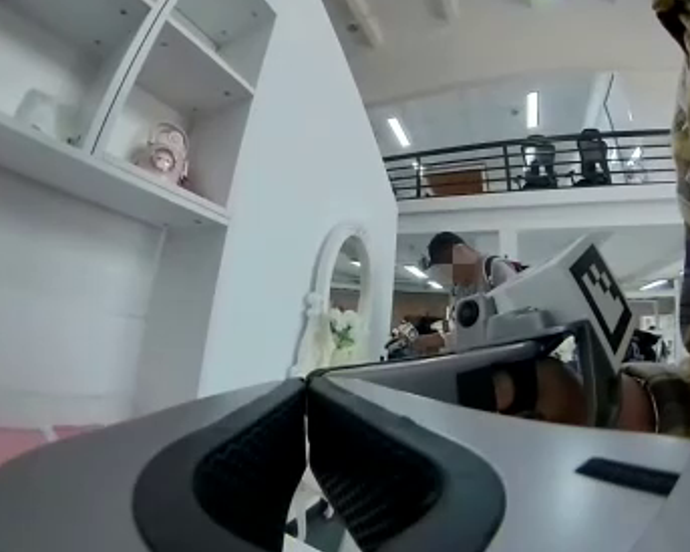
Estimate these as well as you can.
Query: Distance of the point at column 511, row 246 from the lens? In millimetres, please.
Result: It's roughly 3647 millimetres from the lens.
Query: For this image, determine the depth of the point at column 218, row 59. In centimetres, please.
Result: 49.6 centimetres or so.
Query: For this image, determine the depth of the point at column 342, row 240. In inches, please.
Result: It's 57.1 inches away.
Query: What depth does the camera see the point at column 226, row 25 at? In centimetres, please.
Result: Roughly 66.2 centimetres.
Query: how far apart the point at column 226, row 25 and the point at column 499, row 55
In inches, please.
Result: The distance is about 219.6 inches.
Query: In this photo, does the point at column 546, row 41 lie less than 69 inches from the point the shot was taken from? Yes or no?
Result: no
